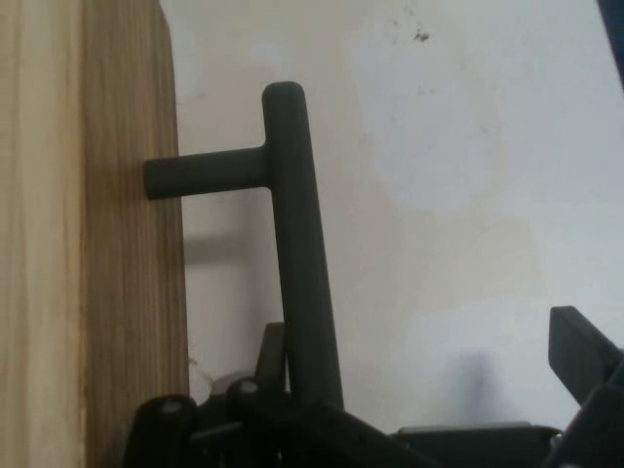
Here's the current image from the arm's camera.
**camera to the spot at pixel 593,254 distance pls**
It's about 25 cm away.

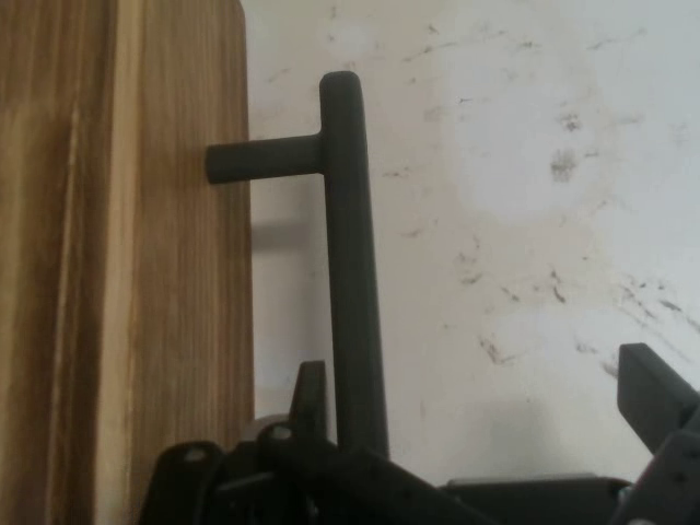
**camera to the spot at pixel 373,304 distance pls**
It's about 22 cm away.

